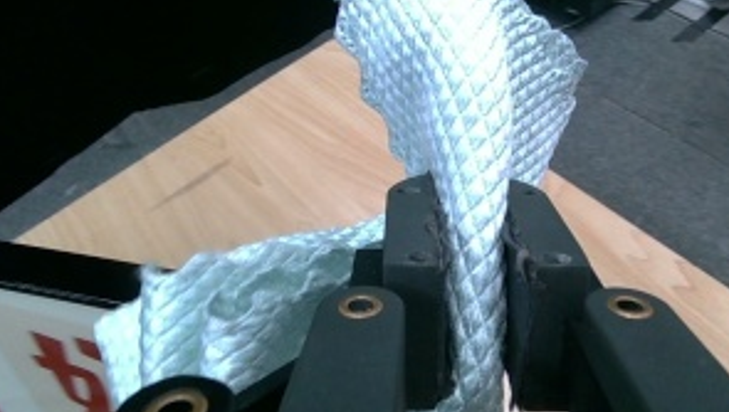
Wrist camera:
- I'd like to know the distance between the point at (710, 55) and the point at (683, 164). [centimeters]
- 41.0 centimeters.
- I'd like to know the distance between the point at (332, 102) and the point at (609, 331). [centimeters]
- 53.0 centimeters.
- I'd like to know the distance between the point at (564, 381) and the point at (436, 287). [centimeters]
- 2.4 centimeters.
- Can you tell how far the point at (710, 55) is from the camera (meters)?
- 1.376 meters.
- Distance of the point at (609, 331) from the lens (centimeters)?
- 6.3 centimeters.
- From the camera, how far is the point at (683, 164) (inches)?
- 47.3 inches.
